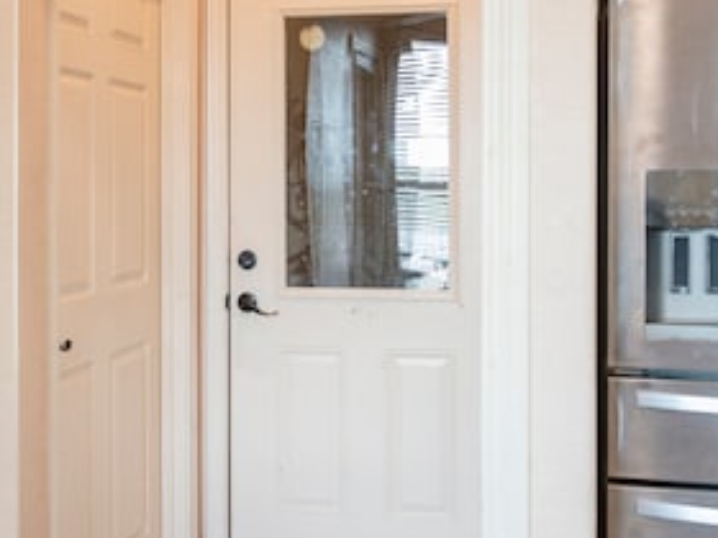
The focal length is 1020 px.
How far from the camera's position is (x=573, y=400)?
73.1 inches

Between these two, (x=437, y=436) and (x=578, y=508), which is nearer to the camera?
(x=578, y=508)

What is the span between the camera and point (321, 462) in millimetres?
3352

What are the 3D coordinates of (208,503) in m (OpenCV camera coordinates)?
(-0.50, 0.78, 3.38)

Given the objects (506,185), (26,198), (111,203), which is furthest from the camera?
(111,203)

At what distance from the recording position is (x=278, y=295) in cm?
333

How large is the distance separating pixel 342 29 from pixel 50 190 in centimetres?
132

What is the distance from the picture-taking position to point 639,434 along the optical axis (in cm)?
234

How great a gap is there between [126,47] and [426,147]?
99 cm

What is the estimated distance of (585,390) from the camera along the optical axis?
1854 mm

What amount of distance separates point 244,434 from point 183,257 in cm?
64

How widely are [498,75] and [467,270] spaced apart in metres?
1.45

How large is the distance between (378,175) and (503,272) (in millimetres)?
1482

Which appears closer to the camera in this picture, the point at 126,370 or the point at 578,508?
the point at 578,508

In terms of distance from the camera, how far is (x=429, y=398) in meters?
3.27

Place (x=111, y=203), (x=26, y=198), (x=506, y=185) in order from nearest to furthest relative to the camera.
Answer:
(x=506, y=185)
(x=26, y=198)
(x=111, y=203)

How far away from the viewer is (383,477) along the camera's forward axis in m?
3.32

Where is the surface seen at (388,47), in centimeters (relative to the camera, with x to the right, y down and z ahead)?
(9, -72, 327)

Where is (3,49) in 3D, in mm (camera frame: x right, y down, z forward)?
(-717, -442, 2024)

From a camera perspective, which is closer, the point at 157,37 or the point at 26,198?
the point at 26,198

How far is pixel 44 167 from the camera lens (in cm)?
229

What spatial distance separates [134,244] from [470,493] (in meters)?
1.32

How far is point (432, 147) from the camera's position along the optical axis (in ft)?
10.7
